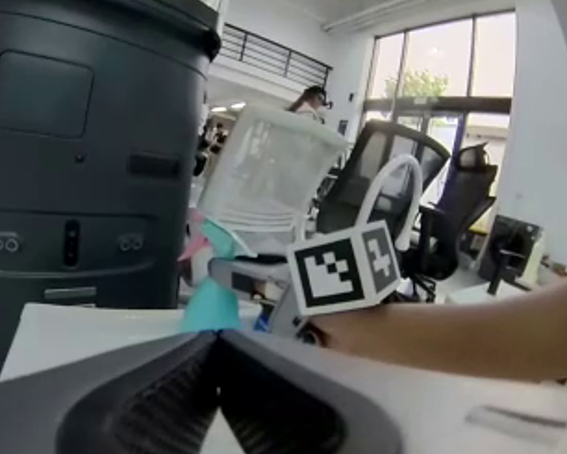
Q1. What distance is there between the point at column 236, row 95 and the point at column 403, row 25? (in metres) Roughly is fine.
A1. 3.8 m

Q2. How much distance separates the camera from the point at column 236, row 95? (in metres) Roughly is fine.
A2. 5.6 m

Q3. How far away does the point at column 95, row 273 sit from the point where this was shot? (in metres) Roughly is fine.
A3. 0.5 m

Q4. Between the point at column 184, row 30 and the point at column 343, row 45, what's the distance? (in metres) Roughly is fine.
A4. 7.0 m

